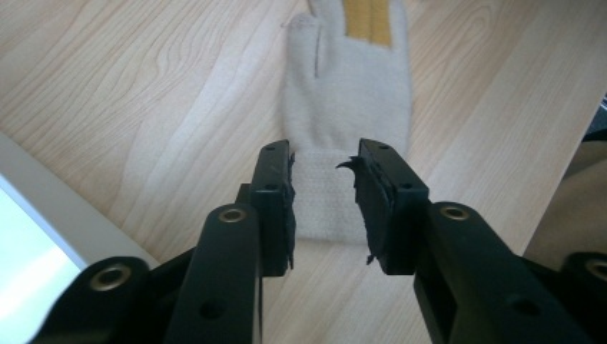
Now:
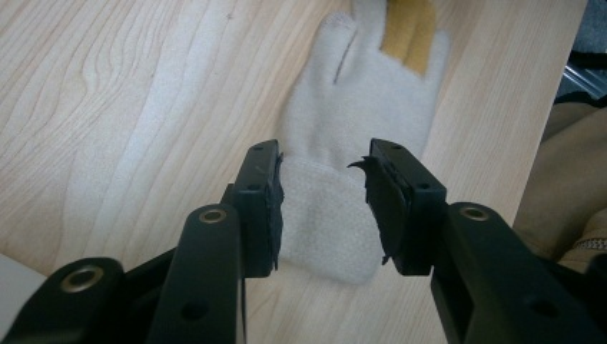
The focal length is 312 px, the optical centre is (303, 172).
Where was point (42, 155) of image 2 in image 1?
[115, 120]
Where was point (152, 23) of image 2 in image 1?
[218, 25]
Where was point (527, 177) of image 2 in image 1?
[547, 202]
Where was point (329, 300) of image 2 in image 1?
[336, 283]
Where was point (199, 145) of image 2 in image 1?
[241, 129]
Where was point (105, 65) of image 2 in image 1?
[175, 54]
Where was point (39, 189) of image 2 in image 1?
[109, 147]
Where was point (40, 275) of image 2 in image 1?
[99, 215]
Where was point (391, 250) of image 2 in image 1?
on the gripper
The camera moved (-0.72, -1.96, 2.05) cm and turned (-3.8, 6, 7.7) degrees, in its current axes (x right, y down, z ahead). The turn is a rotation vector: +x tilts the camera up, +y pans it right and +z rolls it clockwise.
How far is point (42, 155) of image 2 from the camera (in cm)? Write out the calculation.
In image 1: (115, 120)
Lens distortion: small
With the camera's turn undone = (115, 120) rotated by (3.8, -6, -7.7) degrees = (57, 124)
Parallax in y = 124 - 155 = -31 px
Pixels from centre = 124 - 172 = -48 px
Depth = (focal length * move down - pixels from centre * move ahead) / parallax = (312 * (-1.96) - (-48) * 2.05) / (-31) = (-611.52 - (-98.4)) / (-31) = -513.12 / (-31) = 16.6 cm
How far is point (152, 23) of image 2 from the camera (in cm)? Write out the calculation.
In image 1: (218, 25)
Lens distortion: small
With the camera's turn undone = (218, 25) rotated by (3.8, -6, -7.7) degrees = (156, 9)
Parallax in y = 9 - 23 = -14 px
Pixels from centre = 9 - 172 = -163 px
Depth = (focal length * move down - pixels from centre * move ahead) / parallax = (312 * (-1.96) - (-163) * 2.05) / (-14) = (-611.52 - (-334.15)) / (-14) = -277.37 / (-14) = 19.8 cm
